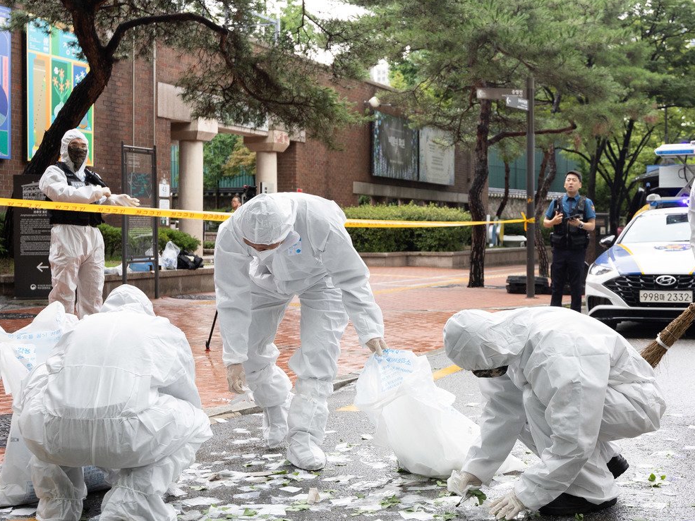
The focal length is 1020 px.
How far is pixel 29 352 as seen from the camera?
4.97 meters

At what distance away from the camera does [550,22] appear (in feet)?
60.6

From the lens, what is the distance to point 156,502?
428 centimetres

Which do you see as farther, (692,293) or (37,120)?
(37,120)

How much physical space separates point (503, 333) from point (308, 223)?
1599 mm

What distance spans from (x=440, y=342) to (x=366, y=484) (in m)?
5.95

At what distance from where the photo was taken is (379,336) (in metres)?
5.40

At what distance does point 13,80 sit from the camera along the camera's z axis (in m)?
19.2

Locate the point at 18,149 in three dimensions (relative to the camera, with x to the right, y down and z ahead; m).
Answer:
(-6.14, -2.07, 19.42)

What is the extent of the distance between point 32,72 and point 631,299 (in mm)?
13058

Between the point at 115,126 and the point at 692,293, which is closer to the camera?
the point at 692,293

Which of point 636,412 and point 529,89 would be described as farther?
point 529,89

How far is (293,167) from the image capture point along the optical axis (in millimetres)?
30759

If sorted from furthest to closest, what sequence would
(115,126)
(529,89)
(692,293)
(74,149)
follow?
(115,126) > (529,89) > (692,293) > (74,149)

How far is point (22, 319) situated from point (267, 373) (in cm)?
729

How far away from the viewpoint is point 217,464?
18.2 ft

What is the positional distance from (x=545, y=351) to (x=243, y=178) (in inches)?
1791

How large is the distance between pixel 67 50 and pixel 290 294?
16.1 metres

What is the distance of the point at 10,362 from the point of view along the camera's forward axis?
4.86 metres

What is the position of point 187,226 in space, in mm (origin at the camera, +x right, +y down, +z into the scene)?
(-3996, -844, 25717)

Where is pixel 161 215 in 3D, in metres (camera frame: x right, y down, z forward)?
(-1.93, -0.47, 10.74)

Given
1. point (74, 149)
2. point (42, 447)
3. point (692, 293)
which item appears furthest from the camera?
point (692, 293)

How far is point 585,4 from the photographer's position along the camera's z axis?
21.2m
